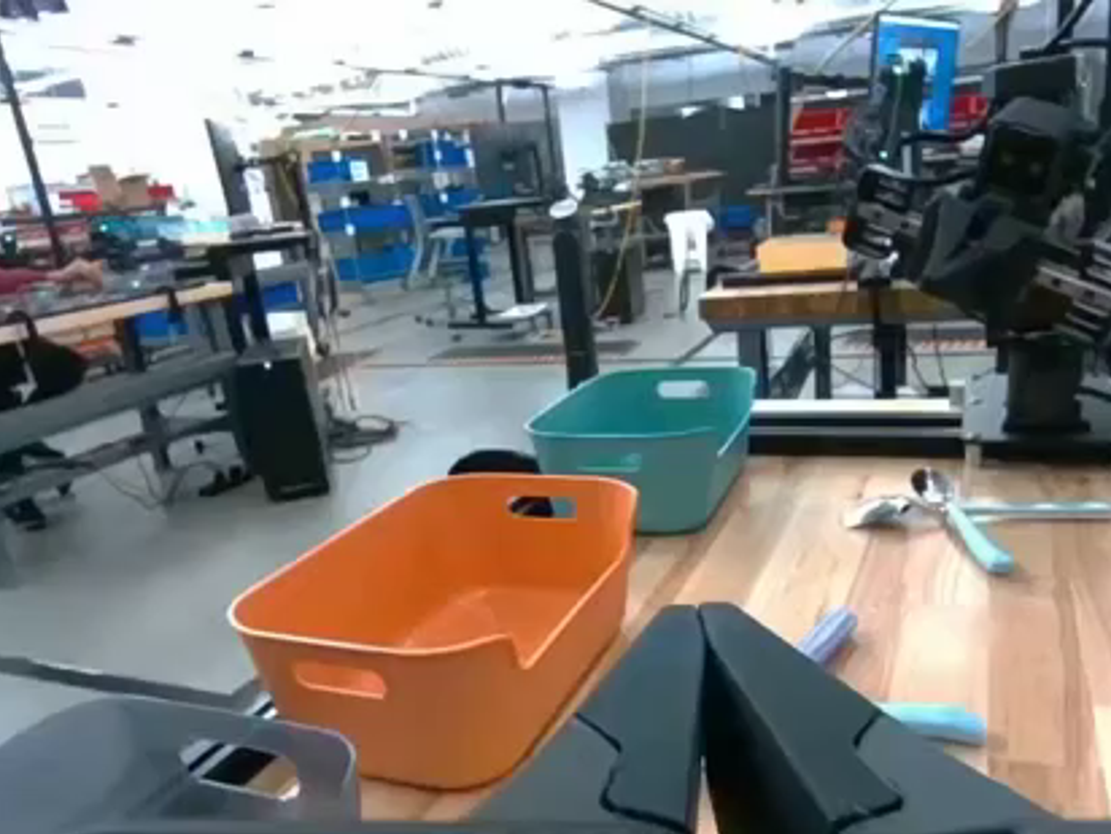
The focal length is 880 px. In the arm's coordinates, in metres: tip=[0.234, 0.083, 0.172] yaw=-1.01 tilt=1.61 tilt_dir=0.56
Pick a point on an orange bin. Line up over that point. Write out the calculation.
Orange bin: pixel (448, 665)
Where the gripper would land: below the image
Error right in the image: about -0.094 m
Error up in the image: about 0.211 m
Image right, in the arm's axes = (cos(yaw), sin(yaw)) = (cos(-1.01), sin(-1.01)) = (0.532, -0.847)
Image up, in the arm's axes = (-sin(yaw), cos(yaw)) = (0.847, 0.532)
Move = error right * image right + error up * image up = -0.094 * (0.532, -0.847) + 0.211 * (0.847, 0.532) = (0.129, 0.192) m
Goal = tip + move = (0.234, 0.083) + (0.129, 0.192) = (0.363, 0.275) m
Length of the move = sqrt(0.129^2 + 0.192^2) = 0.231 m
Lined up to begin with (within 0.02 m)? 0.231 >= 0.02, so no
